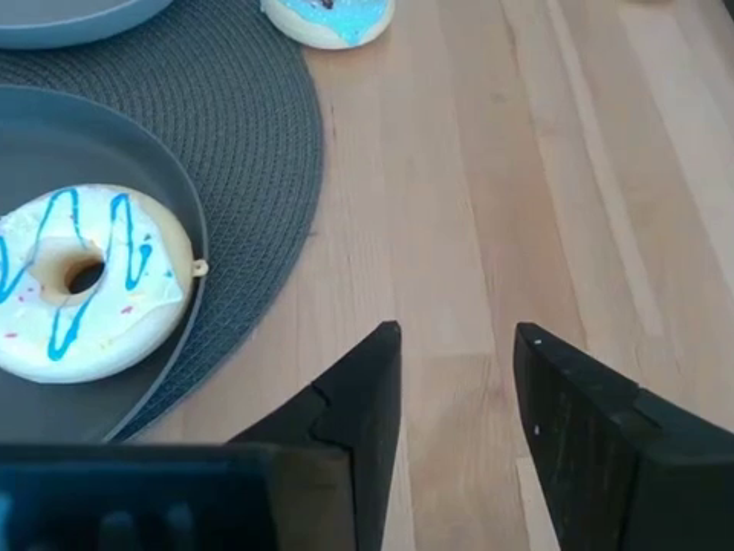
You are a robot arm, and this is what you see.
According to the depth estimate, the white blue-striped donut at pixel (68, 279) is 21.1 cm from the camera.
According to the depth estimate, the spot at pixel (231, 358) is 22.2 cm from the camera.
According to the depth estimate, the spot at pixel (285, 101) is 28.7 cm from the camera.
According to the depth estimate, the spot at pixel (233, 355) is 22.2 cm from the camera.
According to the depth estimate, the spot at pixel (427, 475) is 20.5 cm from the camera.
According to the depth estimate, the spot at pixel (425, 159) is 27.8 cm from the camera.
